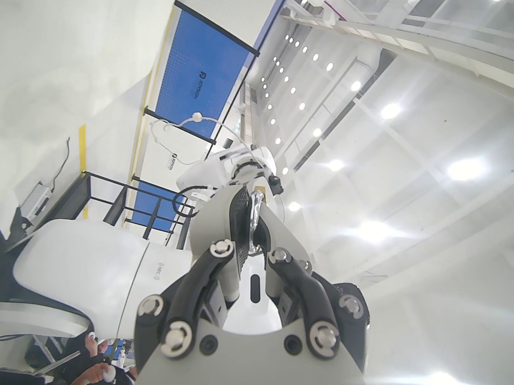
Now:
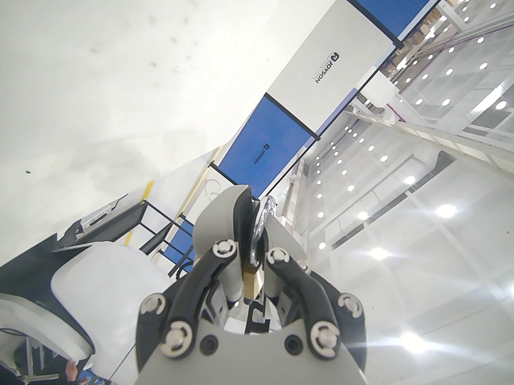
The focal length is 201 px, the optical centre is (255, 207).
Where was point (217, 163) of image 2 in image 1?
[153, 107]
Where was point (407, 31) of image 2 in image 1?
out of view
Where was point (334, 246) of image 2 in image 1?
[296, 168]
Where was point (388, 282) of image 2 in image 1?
[346, 188]
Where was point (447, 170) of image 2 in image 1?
[389, 68]
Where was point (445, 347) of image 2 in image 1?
[398, 229]
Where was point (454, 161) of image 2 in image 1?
[395, 58]
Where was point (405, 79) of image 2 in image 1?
out of view
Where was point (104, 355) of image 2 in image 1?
[101, 320]
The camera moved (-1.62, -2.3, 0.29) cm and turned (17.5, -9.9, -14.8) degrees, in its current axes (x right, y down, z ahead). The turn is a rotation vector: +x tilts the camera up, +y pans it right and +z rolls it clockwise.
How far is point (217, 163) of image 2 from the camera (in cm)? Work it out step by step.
In image 1: (153, 107)
Lens distortion: small
Corrected for the turn = (153, 107) rotated by (-17.5, 9.9, 14.8) degrees = (218, 164)
Parallax in x = 218 − 217 = 1 px, too small to triangulate
Depth ≈ 365.9 cm
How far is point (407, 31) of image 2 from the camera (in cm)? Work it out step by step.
In image 1: out of view, so can't triangulate
Depth ≈ 202.6 cm
